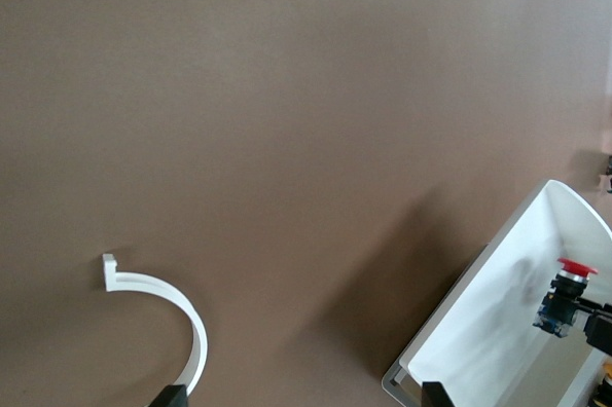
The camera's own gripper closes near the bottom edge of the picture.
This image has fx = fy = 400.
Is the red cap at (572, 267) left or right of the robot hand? Right
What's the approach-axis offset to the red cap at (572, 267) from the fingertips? 0.296 m
